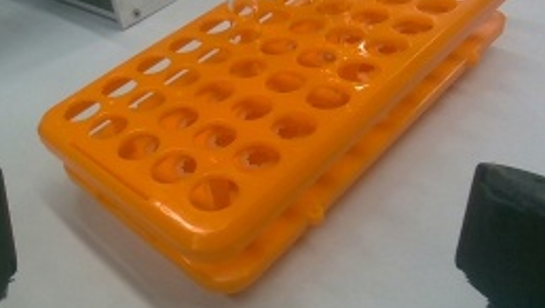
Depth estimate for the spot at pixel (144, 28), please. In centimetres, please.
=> 37 centimetres.
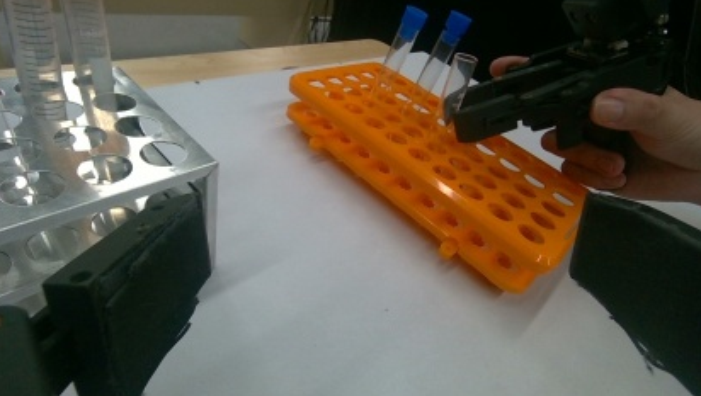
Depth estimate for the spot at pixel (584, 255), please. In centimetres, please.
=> 9 centimetres.
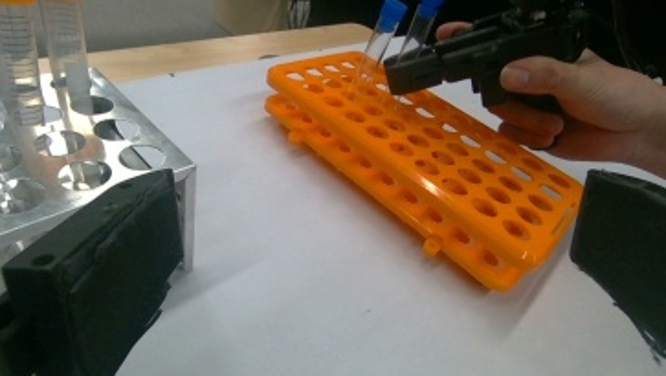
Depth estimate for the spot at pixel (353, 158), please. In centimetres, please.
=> 30 centimetres.
